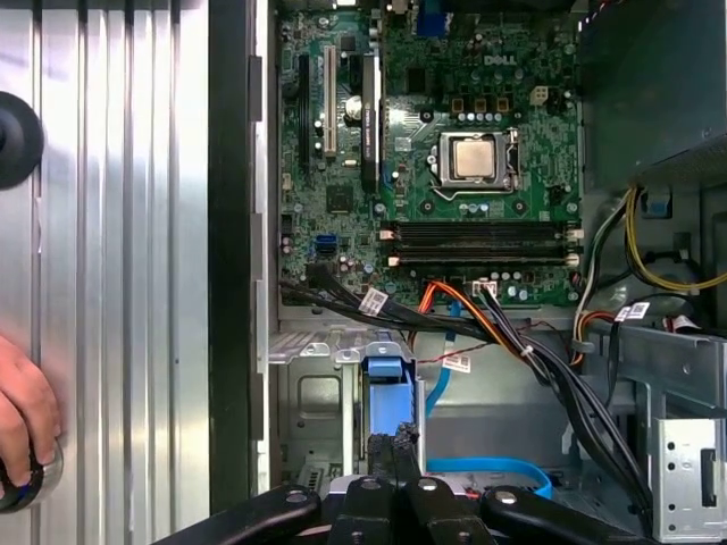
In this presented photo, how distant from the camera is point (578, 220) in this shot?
1.188 ft

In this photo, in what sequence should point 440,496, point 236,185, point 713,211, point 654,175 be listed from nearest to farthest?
point 440,496 → point 236,185 → point 654,175 → point 713,211

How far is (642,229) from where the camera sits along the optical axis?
375 mm

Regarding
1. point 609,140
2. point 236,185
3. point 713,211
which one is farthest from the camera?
point 713,211

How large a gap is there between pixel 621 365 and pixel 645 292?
9.7cm

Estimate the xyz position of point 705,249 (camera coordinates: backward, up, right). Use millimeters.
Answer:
(-370, 25, 286)

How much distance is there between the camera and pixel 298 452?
37.5cm

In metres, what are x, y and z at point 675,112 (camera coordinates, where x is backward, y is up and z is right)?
(-0.263, 0.098, 0.185)

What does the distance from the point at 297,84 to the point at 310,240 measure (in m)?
0.13

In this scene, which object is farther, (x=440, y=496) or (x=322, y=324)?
(x=322, y=324)

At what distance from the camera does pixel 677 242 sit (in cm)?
37.4

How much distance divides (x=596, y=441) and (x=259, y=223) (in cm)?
22.7

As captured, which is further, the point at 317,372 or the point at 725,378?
the point at 317,372

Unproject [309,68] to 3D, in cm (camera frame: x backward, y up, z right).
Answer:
(-36.4, 17.1, -4.3)

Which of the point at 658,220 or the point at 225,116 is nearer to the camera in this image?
the point at 225,116

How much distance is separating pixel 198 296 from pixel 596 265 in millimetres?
332

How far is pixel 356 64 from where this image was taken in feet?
1.18

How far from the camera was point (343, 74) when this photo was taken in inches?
14.28

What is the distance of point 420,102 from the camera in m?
0.37

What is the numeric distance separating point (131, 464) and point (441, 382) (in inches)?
10.88

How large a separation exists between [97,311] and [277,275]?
163 millimetres

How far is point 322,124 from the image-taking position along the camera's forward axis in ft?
1.17

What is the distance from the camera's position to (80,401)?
1.255ft
